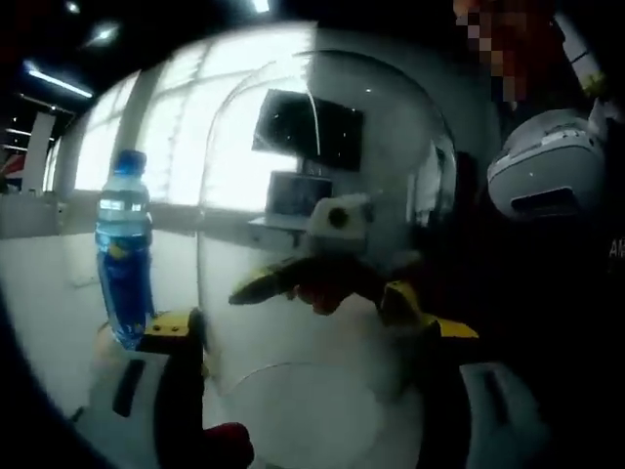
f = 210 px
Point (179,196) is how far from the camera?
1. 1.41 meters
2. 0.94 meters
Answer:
1. 1.41 meters
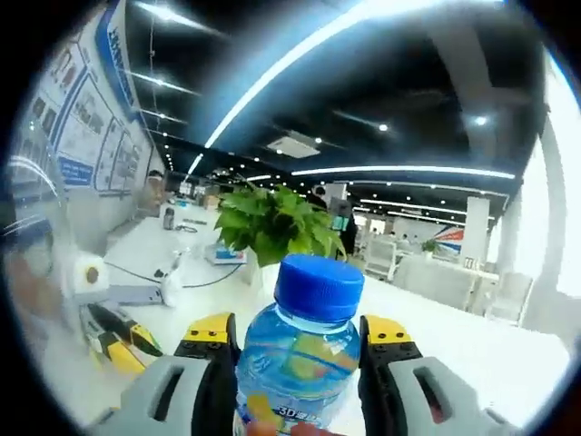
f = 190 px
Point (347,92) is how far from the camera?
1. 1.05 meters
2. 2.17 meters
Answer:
2. 2.17 meters
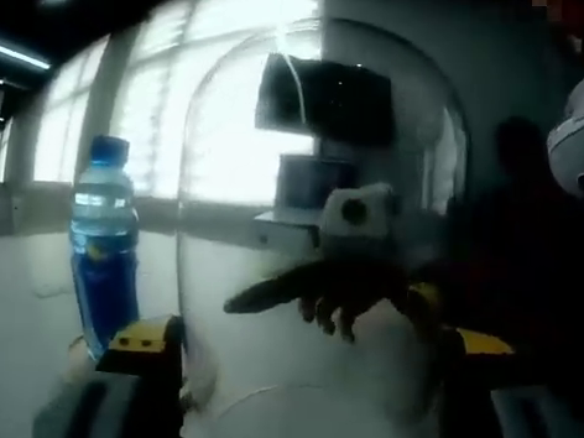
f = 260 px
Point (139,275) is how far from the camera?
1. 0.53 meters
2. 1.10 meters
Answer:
1. 0.53 meters
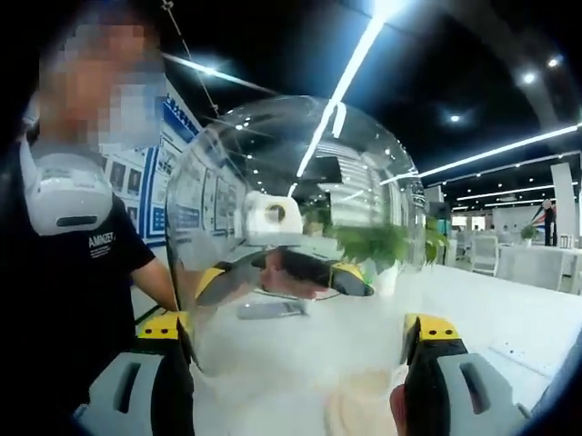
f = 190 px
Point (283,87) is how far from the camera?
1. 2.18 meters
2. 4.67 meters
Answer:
1. 2.18 meters
